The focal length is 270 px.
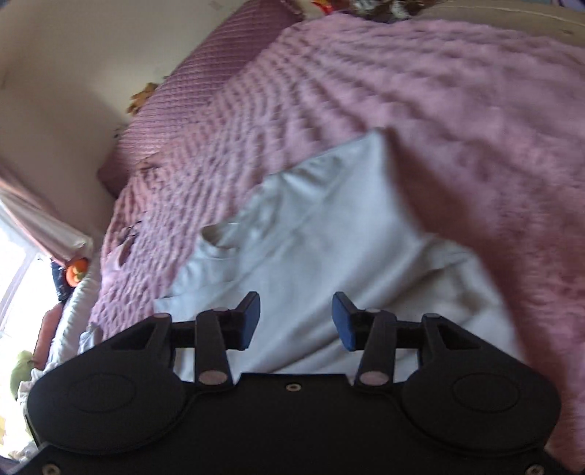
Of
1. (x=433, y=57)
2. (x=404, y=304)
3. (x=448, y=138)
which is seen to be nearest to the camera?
(x=404, y=304)

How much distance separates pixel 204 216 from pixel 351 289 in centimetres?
46.2

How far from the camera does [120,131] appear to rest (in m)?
1.89

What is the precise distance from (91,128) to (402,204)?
264.4 cm

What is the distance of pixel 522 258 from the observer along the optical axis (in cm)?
11.9

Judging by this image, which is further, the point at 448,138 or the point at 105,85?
the point at 105,85

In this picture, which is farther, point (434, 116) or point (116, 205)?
point (116, 205)

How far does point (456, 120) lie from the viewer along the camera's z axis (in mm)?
216

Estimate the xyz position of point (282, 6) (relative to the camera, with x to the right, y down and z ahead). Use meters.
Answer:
(-0.077, -1.507, 1.321)

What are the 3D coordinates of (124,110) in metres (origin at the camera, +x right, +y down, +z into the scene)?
(-1.443, -1.054, 1.801)

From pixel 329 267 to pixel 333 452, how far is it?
21.0cm

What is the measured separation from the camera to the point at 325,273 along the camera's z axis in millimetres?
243

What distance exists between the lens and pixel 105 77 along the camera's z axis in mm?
1584

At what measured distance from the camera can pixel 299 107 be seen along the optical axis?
604 mm

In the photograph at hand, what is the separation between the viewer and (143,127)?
1.69m

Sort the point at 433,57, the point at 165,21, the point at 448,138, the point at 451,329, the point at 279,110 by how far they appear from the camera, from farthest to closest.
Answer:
1. the point at 165,21
2. the point at 279,110
3. the point at 433,57
4. the point at 448,138
5. the point at 451,329

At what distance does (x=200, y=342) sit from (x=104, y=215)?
2.13m

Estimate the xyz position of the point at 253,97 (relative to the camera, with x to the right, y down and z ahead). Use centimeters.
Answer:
(-20.6, -68.9, 123.2)

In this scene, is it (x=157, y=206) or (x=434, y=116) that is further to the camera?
(x=157, y=206)

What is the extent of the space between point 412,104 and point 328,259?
8.68 inches

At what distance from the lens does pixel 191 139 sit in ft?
4.60

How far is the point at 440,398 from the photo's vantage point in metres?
0.04

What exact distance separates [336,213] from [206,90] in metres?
1.73
